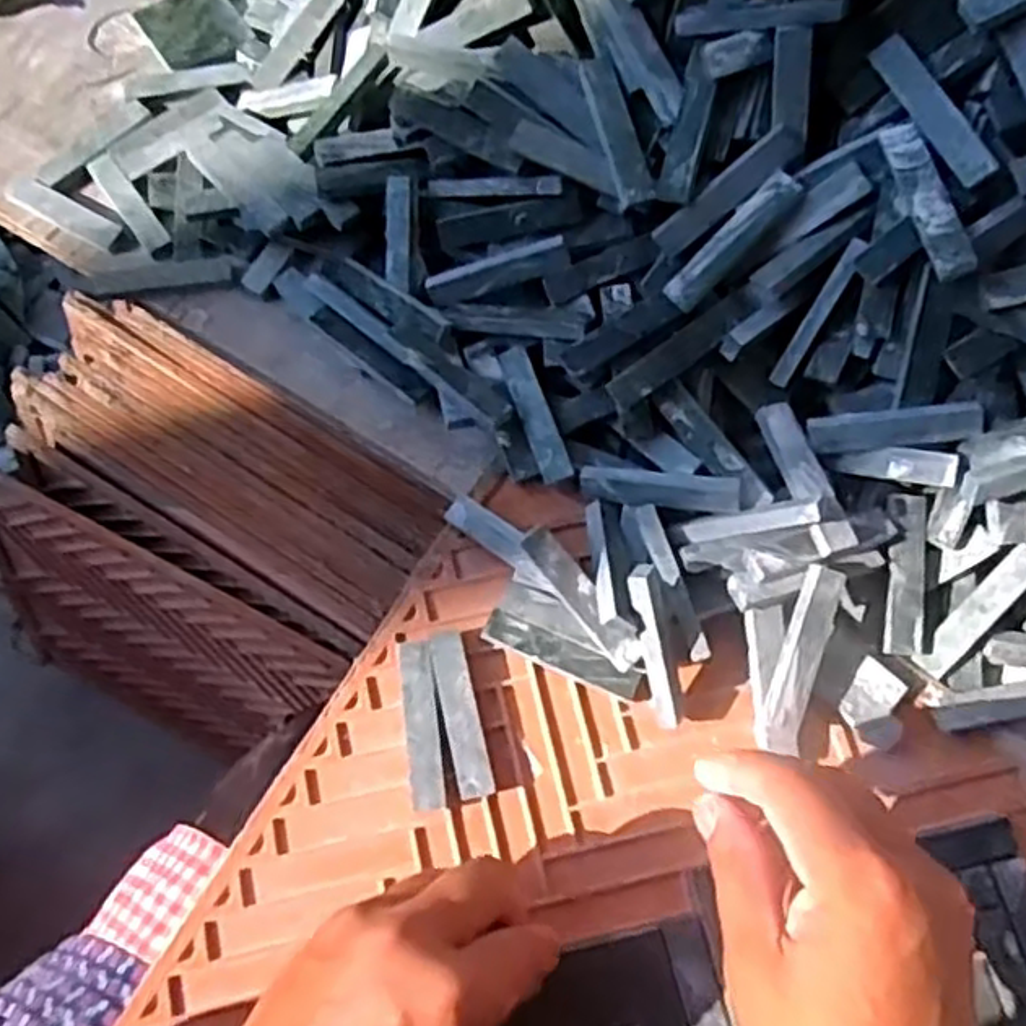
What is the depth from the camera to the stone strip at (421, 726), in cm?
37.7
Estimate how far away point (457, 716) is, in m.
0.374
